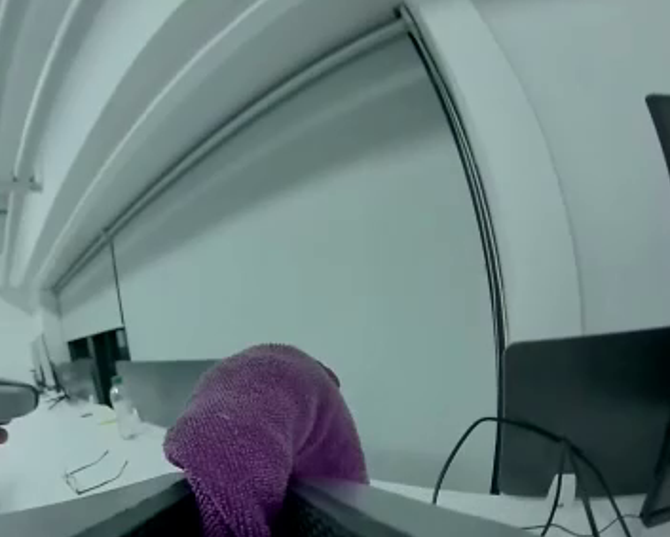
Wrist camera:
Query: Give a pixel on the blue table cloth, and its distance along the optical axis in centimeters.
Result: I don't see the blue table cloth anywhere in the frame.
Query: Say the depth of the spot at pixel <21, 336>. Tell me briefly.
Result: The depth is 192.1 centimetres.
